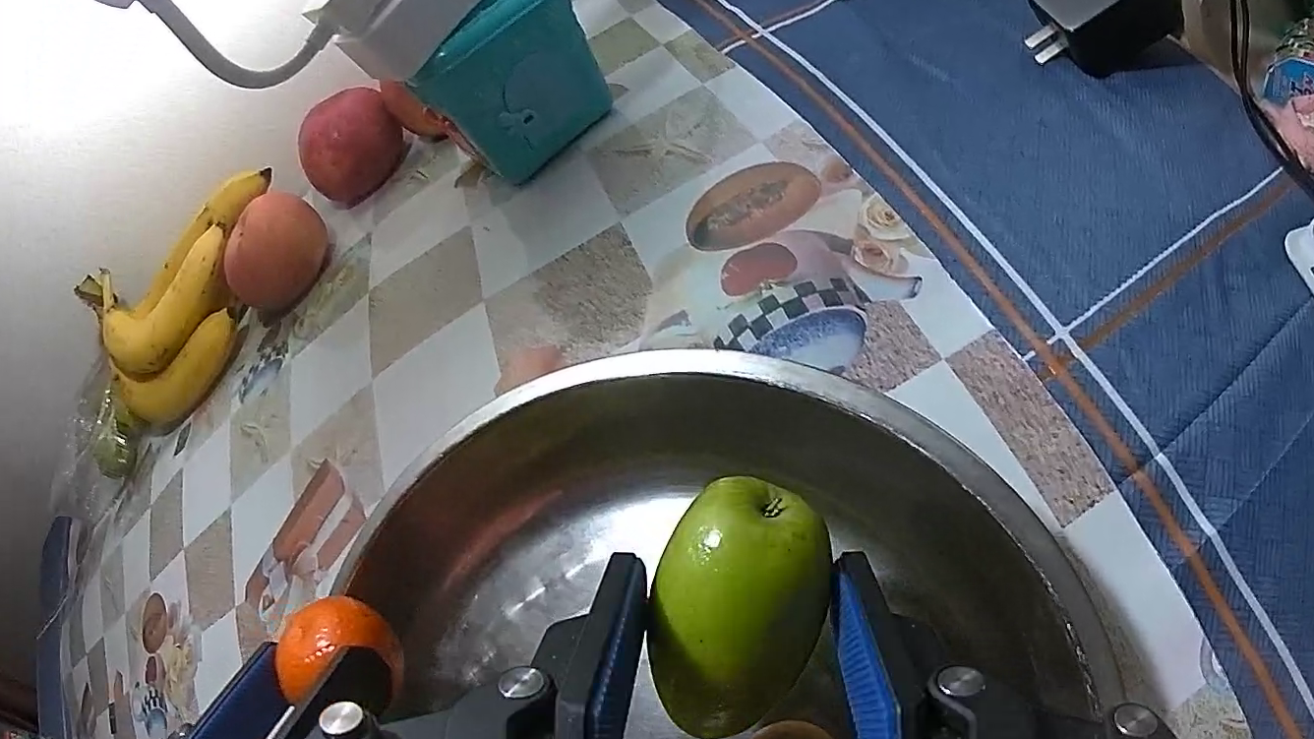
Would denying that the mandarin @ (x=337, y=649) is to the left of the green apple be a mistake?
yes

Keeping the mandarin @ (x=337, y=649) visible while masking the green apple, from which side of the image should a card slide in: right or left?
right

